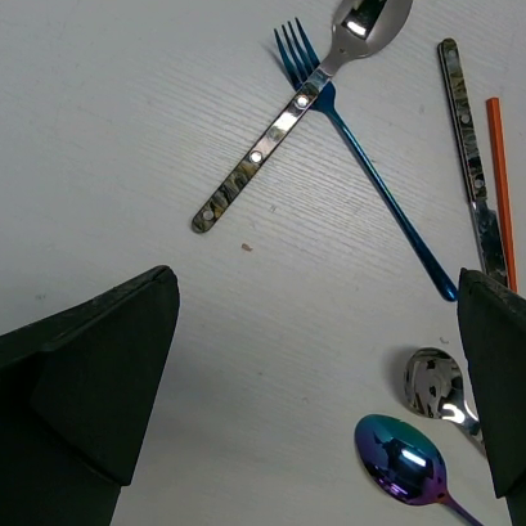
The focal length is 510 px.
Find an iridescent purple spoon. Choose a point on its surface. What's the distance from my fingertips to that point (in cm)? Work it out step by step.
Where the fingertips would meet: at (315, 279), depth: about 14.9 cm
Iridescent purple spoon: at (403, 459), depth: about 32.6 cm
Forward = object depth - fingertip depth = 32.6 - 14.9 = 17.7 cm
Right of the fingertips: about 5.0 cm
Down from the fingertips: about 13.7 cm
Straight-line distance = sqrt(forward^2 + right^2 + down^2) = sqrt(17.7^2 + 5.0^2 + 13.7^2) = 22.9 cm
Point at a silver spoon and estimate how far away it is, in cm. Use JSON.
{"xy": [305, 95], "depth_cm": 32.2}
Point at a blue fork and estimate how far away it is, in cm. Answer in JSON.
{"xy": [364, 166], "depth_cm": 34.0}
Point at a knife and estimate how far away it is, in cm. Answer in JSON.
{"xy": [468, 154], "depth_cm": 35.3}
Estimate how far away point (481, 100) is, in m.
0.364
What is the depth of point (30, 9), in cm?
29.3
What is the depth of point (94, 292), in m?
0.297
